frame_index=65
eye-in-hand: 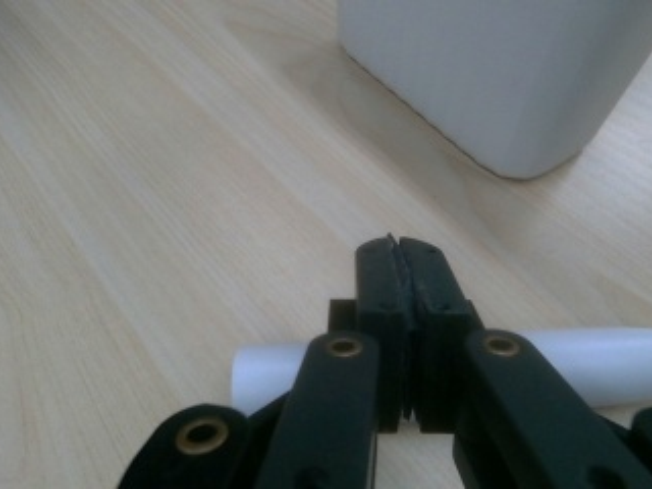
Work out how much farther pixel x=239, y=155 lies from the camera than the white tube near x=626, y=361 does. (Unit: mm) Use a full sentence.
Pixel x=239, y=155 is more remote from the camera than the white tube near x=626, y=361 by 81 mm.
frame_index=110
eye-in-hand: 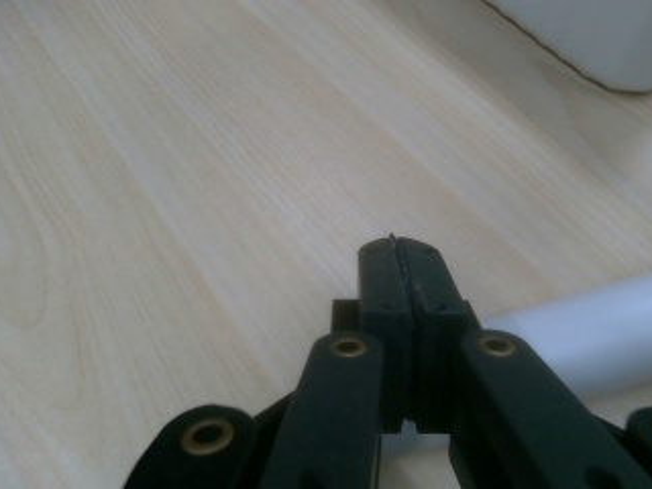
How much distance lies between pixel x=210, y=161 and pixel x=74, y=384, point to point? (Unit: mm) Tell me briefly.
The distance of pixel x=210, y=161 from pixel x=74, y=384 is about 82 mm.
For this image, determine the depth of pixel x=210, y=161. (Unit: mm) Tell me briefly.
The depth of pixel x=210, y=161 is 161 mm.
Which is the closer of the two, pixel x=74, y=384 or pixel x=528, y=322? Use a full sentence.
Looking at pixel x=74, y=384 and pixel x=528, y=322, what sits nearer the lens is pixel x=528, y=322.
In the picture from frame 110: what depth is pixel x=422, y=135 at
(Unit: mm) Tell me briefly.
Looking through the camera, pixel x=422, y=135 is about 159 mm away.
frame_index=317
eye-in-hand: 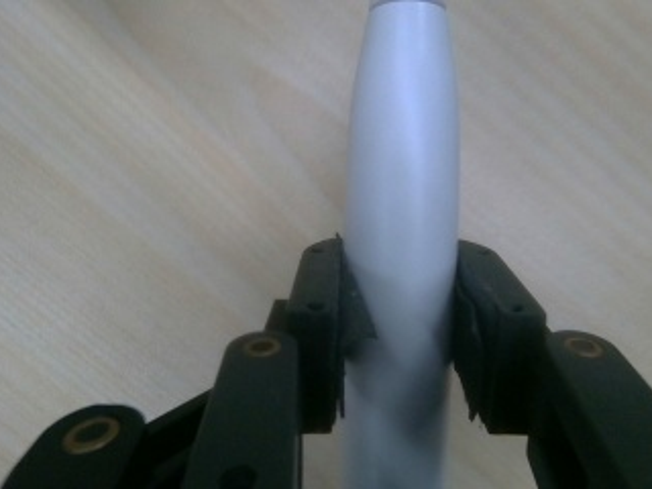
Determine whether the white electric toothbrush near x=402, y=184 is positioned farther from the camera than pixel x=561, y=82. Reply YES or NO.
NO
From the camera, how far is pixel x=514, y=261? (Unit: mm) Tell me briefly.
The camera depth at pixel x=514, y=261 is 149 mm.
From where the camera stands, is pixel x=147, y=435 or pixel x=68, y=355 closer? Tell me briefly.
Depth-wise, of pixel x=147, y=435 and pixel x=68, y=355, the nearer is pixel x=147, y=435.
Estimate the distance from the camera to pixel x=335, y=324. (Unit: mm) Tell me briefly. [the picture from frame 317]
Measured from the camera, pixel x=335, y=324 is 74 mm away.
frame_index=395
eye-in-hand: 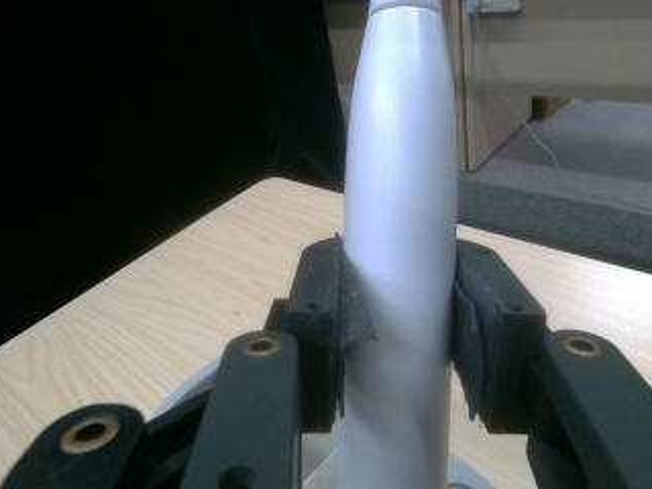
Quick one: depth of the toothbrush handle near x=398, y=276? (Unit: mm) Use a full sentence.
The camera sees the toothbrush handle near x=398, y=276 at a depth of 87 mm.
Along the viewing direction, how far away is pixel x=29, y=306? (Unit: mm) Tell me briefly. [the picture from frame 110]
The camera depth at pixel x=29, y=306 is 141 mm.
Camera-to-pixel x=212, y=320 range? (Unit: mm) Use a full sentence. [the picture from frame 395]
The distance from the camera to pixel x=212, y=320 comes out to 412 mm.
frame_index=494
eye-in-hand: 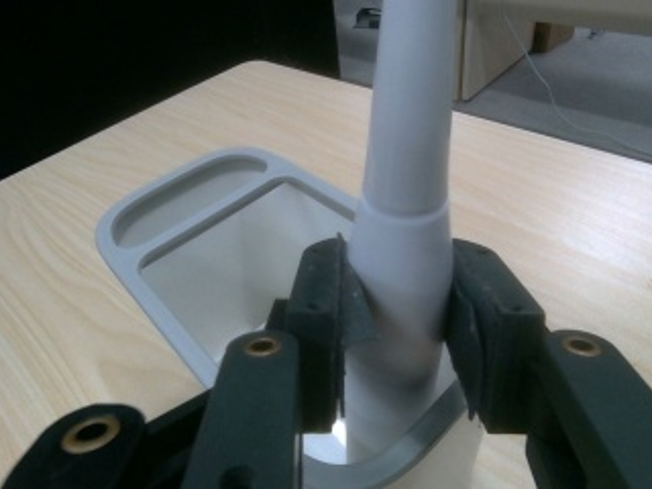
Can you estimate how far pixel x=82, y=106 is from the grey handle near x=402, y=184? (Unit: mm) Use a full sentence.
Between the grey handle near x=402, y=184 and pixel x=82, y=106, the distance is 791 mm.
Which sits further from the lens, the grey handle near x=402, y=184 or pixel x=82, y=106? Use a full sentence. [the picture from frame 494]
Looking at pixel x=82, y=106 and the grey handle near x=402, y=184, the one further back is pixel x=82, y=106.
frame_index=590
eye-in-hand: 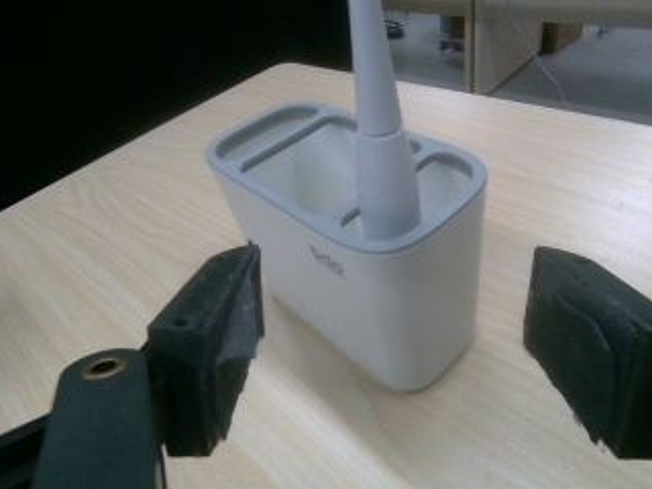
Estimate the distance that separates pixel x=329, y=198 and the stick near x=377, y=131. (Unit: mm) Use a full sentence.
The 3D distance between pixel x=329, y=198 and the stick near x=377, y=131 comes to 140 mm.
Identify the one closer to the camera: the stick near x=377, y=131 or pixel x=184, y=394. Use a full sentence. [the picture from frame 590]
Between the stick near x=377, y=131 and pixel x=184, y=394, the lens is nearest to pixel x=184, y=394.
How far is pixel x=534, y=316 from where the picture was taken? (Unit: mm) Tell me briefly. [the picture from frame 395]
The range from the camera to pixel x=534, y=316 is 70 mm.
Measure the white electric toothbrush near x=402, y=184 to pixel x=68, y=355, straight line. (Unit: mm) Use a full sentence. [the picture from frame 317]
The white electric toothbrush near x=402, y=184 and pixel x=68, y=355 are 133 mm apart.
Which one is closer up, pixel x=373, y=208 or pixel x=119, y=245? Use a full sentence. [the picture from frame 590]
Looking at pixel x=373, y=208 and pixel x=119, y=245, the camera sits closer to pixel x=373, y=208.
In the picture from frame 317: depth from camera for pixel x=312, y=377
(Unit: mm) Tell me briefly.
Along the camera's viewing axis, pixel x=312, y=377 is 74 mm out.
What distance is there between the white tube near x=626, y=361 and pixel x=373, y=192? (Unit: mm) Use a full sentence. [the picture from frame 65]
The straight-line distance between the white tube near x=626, y=361 and pixel x=373, y=192 is 113 mm.
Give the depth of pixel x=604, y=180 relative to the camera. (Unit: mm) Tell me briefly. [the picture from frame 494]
Looking through the camera, pixel x=604, y=180 is about 320 mm away.
